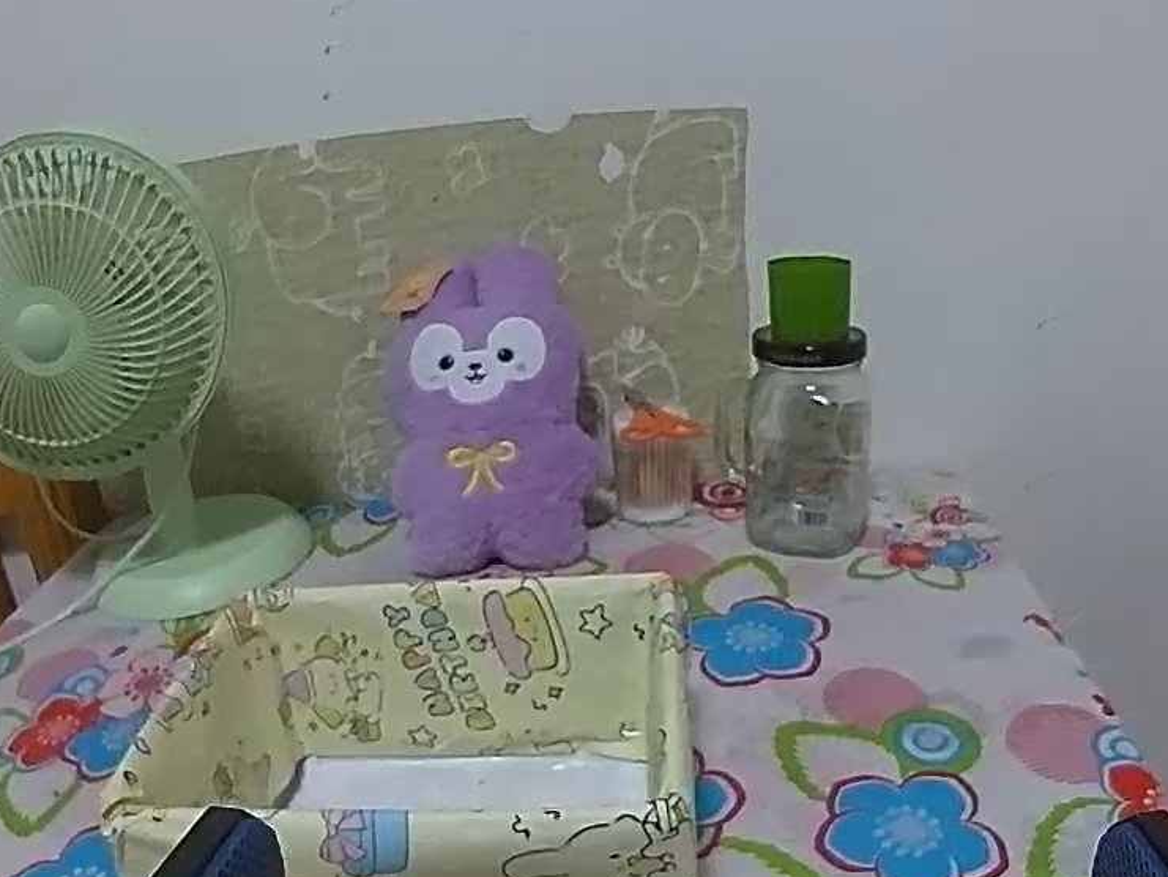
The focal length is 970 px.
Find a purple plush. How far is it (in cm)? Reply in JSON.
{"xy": [492, 415], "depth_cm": 60.4}
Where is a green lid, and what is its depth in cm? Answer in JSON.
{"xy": [812, 302], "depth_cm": 56.6}
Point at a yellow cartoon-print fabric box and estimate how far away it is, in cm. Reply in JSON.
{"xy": [665, 723], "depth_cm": 31.3}
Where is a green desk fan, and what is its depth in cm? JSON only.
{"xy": [82, 328], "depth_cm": 45.7}
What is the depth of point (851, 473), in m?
0.608
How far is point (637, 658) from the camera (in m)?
0.416
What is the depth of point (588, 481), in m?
0.635
